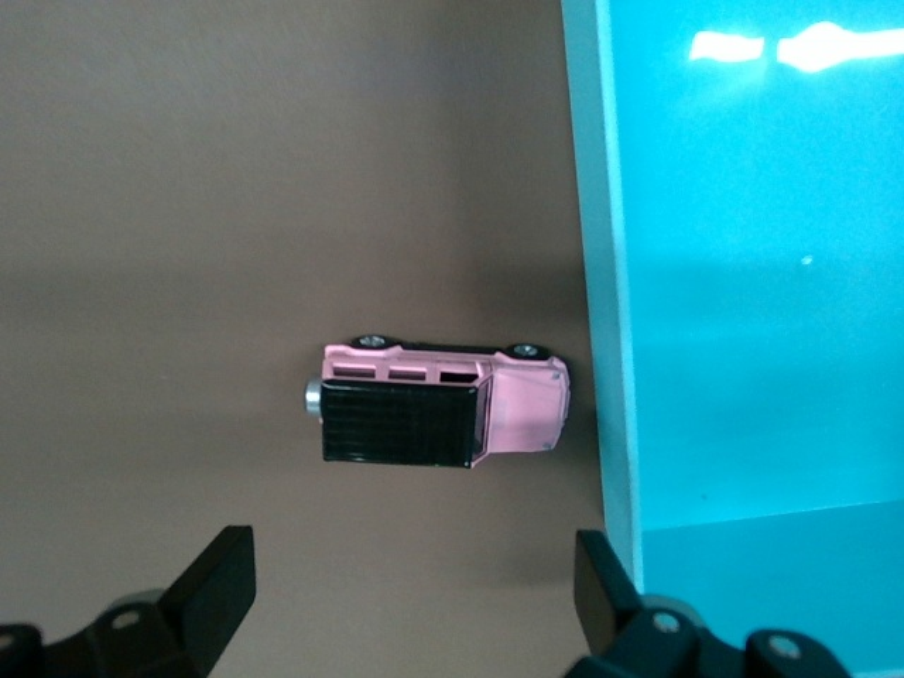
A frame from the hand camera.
Within the frame, could more equal-width items be lined up side by side to the left of the turquoise bin at [739, 123] than to its right?

yes

Swinging the camera to the right, is the turquoise bin at [739, 123] lost from view later or earlier than the middle of the current shot?

later

